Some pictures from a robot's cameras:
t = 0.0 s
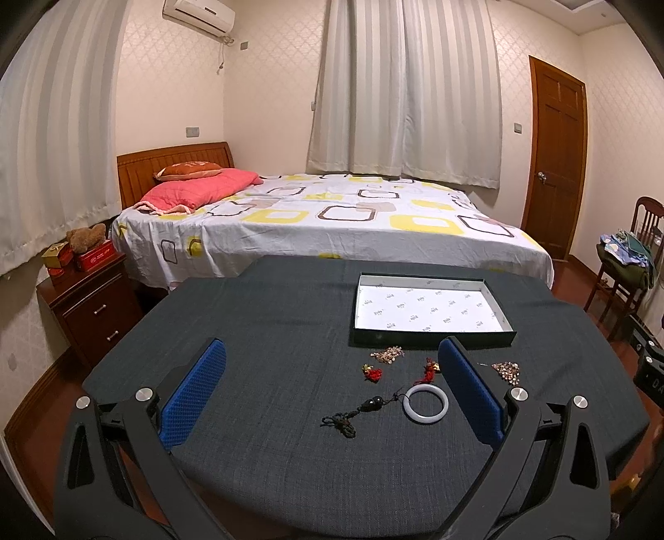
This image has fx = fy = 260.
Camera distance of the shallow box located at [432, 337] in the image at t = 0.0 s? 0.42 meters
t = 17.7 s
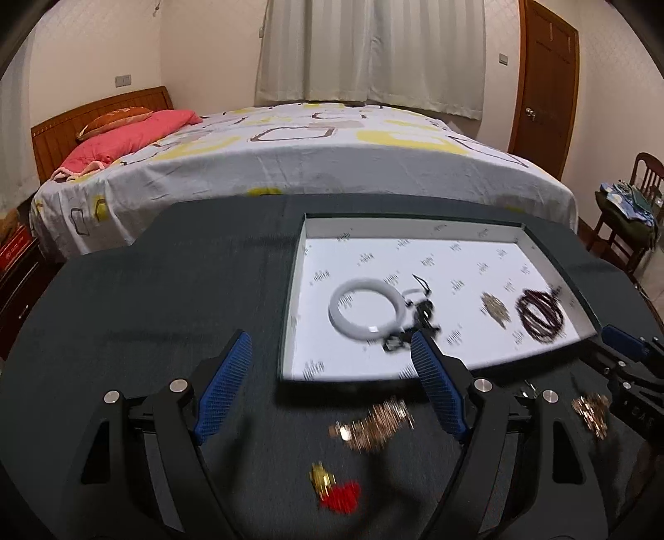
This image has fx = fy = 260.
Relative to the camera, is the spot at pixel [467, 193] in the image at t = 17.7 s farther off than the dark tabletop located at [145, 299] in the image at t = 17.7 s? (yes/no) yes
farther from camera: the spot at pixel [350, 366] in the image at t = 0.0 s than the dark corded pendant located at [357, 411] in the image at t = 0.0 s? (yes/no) yes
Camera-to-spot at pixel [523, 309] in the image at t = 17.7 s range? 0.22 meters
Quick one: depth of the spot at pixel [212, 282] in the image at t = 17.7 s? 0.26 meters
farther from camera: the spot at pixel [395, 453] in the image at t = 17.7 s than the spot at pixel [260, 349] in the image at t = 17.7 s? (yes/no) no
